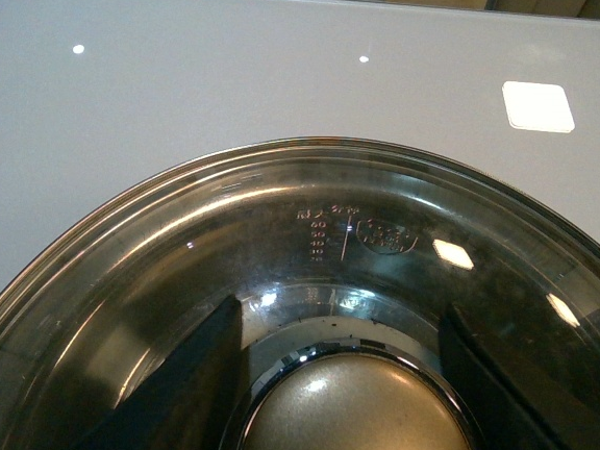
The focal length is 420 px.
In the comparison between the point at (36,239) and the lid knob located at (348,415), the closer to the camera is the lid knob located at (348,415).
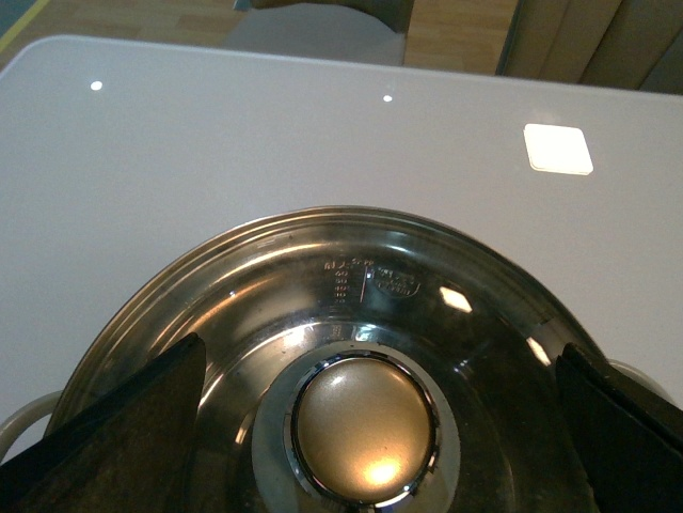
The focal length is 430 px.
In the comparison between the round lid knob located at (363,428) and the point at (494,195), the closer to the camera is the round lid knob located at (363,428).
